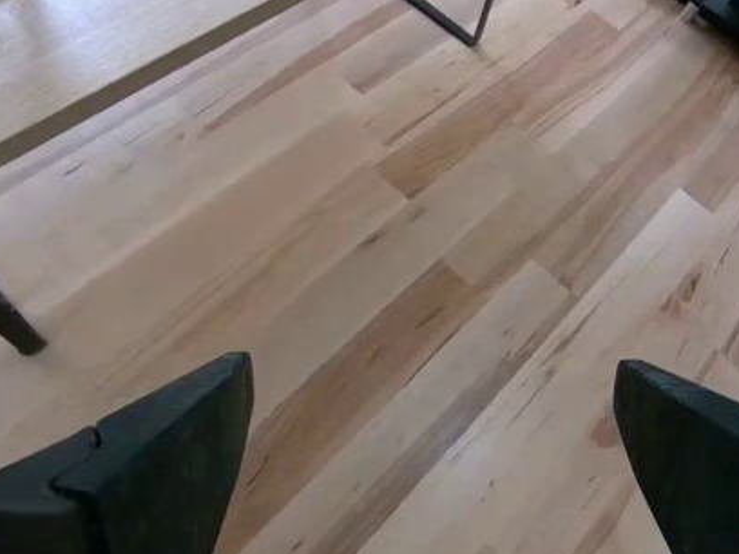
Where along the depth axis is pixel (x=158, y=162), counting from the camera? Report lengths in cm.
about 40.4 centimeters
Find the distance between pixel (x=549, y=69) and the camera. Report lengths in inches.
about 19.7 inches
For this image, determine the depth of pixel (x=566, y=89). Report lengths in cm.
about 49.2 centimeters
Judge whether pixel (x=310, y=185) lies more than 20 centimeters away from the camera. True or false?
true
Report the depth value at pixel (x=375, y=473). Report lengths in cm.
about 33.1 centimeters
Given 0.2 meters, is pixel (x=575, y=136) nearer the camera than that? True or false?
false
